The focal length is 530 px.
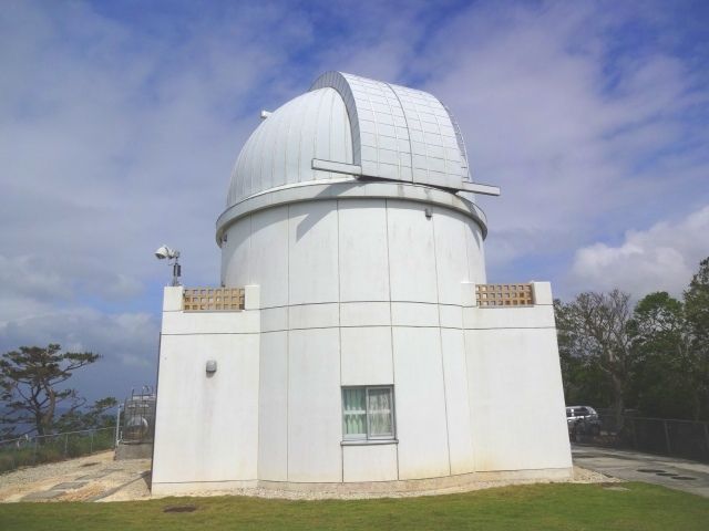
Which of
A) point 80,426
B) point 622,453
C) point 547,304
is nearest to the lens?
point 547,304

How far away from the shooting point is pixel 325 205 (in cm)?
1334

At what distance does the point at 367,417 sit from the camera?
40.4 ft

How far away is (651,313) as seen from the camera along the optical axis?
71.8 ft

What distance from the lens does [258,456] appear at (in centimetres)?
1274

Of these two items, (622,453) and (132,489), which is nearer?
(132,489)

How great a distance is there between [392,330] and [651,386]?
15.0 metres

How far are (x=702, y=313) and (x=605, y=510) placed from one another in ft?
34.7

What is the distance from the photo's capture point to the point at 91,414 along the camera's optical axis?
2947 cm

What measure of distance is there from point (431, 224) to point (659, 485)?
819cm

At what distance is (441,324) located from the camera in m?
13.3

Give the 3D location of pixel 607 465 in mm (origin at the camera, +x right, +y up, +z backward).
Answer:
(7625, -6023, -16031)

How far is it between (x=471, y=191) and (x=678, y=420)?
36.5ft

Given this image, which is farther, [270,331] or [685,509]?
[270,331]

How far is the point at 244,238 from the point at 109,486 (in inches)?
286

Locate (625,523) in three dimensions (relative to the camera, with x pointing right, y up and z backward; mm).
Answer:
(4584, -4378, -9008)

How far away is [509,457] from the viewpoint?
13.2 metres

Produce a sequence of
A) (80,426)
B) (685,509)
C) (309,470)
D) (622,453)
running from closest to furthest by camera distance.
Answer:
(685,509) → (309,470) → (622,453) → (80,426)

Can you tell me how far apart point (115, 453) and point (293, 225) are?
12702mm

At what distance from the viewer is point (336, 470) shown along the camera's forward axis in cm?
1194

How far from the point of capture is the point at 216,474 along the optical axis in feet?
41.4

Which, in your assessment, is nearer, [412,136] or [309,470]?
[309,470]

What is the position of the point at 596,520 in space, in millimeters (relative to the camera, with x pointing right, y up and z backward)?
(4228, -4460, -9297)
